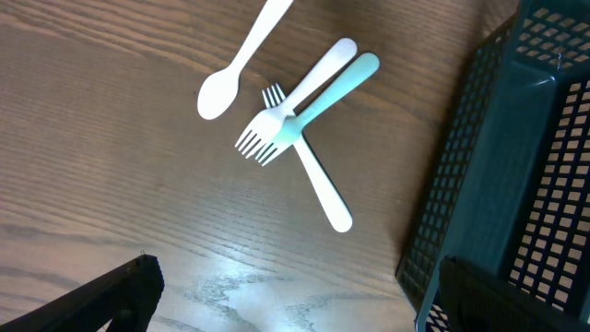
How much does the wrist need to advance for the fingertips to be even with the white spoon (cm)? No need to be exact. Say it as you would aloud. Twenty-three centimetres
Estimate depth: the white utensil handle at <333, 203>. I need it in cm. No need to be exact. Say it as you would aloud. Thirty centimetres
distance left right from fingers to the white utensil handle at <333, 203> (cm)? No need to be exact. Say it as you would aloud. Right four centimetres
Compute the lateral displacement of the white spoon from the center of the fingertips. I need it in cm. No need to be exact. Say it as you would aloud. Left eight centimetres
